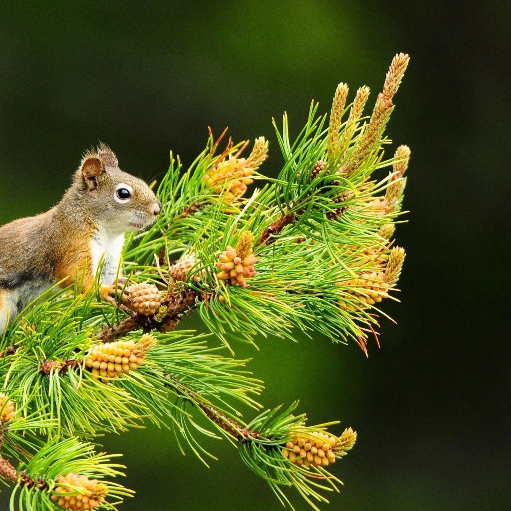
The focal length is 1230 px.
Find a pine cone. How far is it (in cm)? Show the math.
Pixel: (118, 356)
Edge pixels: (86, 368), (155, 342)
Apparent span = √((155 − 86)² + (368 − 342)²) = 74 px
Real span ≈ 4.4 cm
Depth = focal length × real span / apparent span = 1230 × 4.4 / 74 = 73.1 cm
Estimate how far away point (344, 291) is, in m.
0.822
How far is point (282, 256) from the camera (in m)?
0.850
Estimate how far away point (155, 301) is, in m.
0.808
